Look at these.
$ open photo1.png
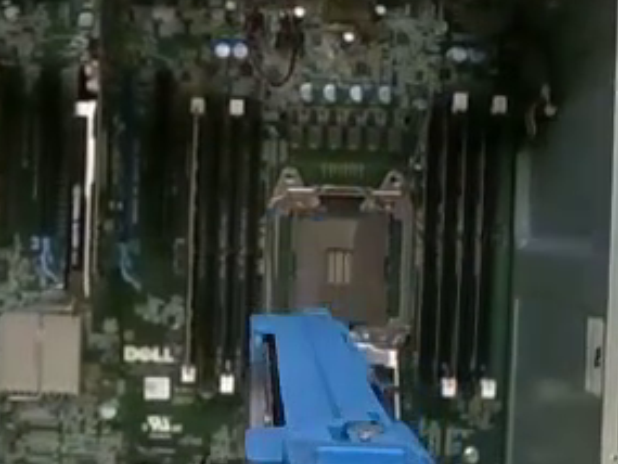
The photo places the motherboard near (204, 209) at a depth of 452mm.
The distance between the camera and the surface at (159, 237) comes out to 452mm.
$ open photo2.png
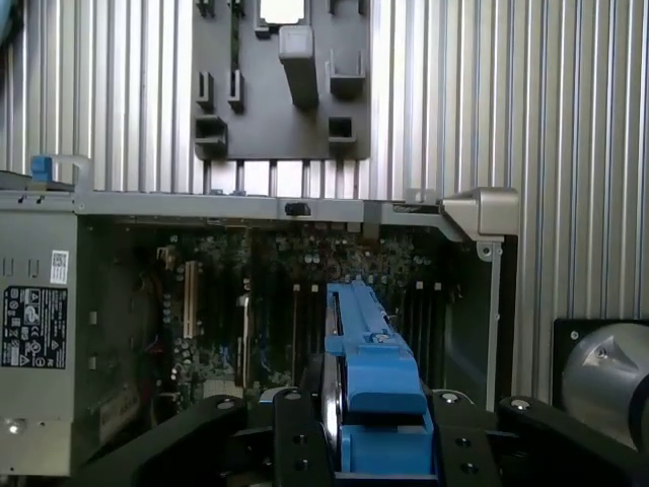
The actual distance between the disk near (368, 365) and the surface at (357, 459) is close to 22mm.
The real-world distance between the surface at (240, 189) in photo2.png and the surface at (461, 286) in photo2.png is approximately 272mm.
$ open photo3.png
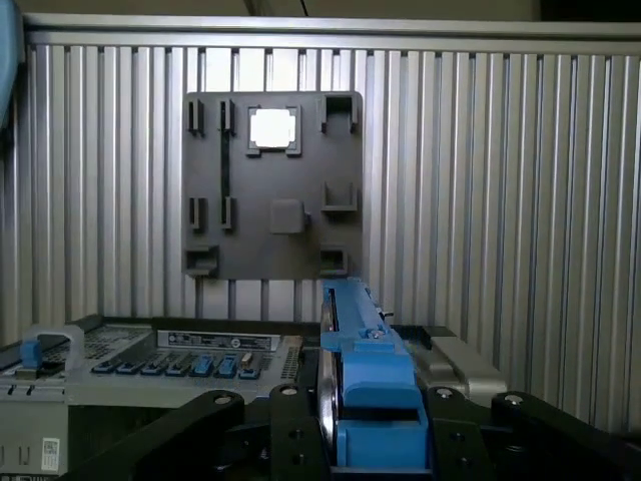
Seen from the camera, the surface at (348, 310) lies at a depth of 151mm.
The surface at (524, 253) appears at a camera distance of 464mm.
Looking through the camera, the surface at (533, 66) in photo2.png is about 469mm away.
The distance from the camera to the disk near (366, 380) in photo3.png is 99mm.
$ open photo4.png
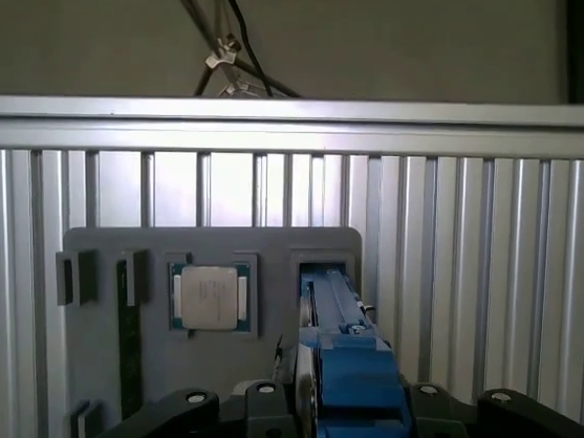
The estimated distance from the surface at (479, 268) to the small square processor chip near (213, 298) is 187mm.
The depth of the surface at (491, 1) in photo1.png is 463mm.
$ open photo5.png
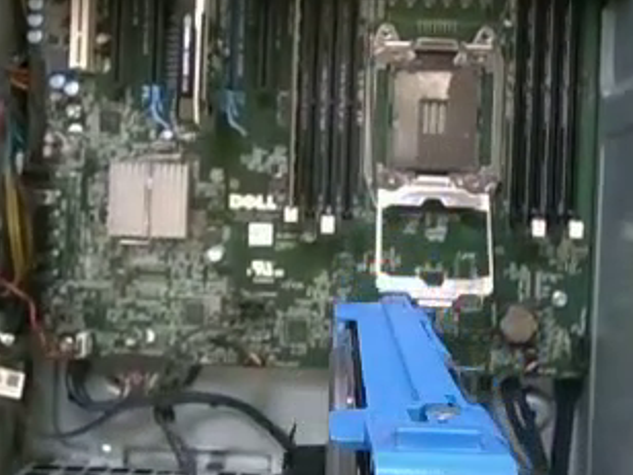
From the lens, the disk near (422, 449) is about 103mm away.
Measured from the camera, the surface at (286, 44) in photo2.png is 326mm away.
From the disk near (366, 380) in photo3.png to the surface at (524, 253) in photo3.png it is 431mm.
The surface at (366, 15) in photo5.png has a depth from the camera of 453mm.
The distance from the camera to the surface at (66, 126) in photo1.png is 448mm.
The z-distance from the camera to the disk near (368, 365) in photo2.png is 102mm.
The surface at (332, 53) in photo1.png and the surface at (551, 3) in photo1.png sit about 113mm from each other.
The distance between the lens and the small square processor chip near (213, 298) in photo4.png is 269mm.
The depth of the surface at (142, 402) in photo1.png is 454mm.
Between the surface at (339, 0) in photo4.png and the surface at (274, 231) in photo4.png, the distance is 966mm.
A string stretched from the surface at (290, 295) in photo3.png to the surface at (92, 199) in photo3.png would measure 263mm.
